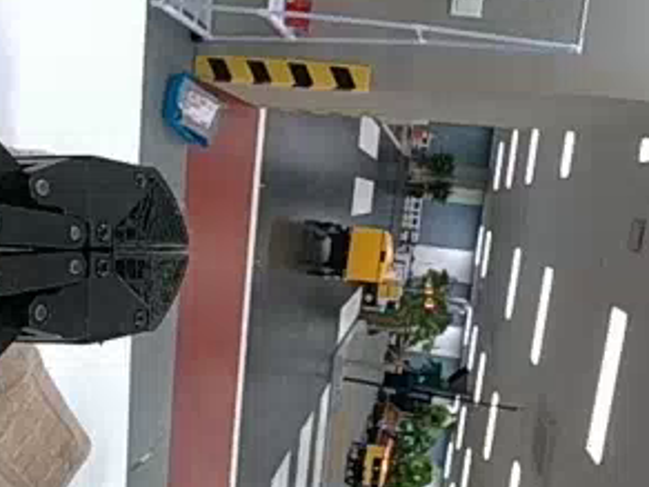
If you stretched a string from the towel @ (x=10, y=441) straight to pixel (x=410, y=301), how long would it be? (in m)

The 3D distance between the towel @ (x=10, y=441) and pixel (x=410, y=301) comes to 9.49 meters.

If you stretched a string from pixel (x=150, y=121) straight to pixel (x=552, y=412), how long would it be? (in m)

The 3D distance between pixel (x=150, y=121) and pixel (x=552, y=412) comes to 5.07 meters.

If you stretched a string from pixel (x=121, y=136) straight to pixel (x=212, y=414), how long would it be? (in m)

The 3D distance between pixel (x=121, y=136) and pixel (x=212, y=414) comes to 2.63 meters.

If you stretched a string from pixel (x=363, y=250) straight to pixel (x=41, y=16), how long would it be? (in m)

The 3D distance between pixel (x=363, y=250) and pixel (x=41, y=16) comes to 4.48 meters.

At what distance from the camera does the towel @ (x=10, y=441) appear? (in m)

Judging by eye, the towel @ (x=10, y=441) is 0.42 meters from the camera.

